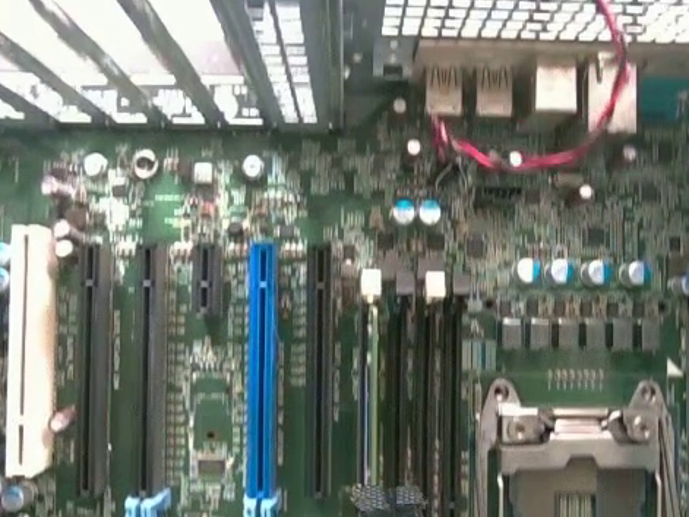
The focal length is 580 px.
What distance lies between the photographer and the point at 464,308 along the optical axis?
202mm

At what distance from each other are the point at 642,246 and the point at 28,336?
225 millimetres

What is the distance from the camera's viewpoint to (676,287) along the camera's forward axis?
210 millimetres

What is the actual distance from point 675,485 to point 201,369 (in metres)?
0.18

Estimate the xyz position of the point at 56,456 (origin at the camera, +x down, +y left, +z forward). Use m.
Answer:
(0.072, 0.105, 0.208)

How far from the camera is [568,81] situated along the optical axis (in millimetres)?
191

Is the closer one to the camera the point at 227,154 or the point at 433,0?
the point at 433,0

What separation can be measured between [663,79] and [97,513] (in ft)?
0.84

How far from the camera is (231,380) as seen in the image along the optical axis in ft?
0.69

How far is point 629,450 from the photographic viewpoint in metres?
0.20

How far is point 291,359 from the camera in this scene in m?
0.21

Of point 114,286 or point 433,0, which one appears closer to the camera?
point 433,0

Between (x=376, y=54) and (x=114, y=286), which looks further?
(x=114, y=286)

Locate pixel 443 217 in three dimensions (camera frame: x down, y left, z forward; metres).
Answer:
(-0.015, -0.037, 0.216)

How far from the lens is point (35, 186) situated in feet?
0.71

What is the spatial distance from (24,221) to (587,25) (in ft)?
0.67

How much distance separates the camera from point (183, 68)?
0.534ft
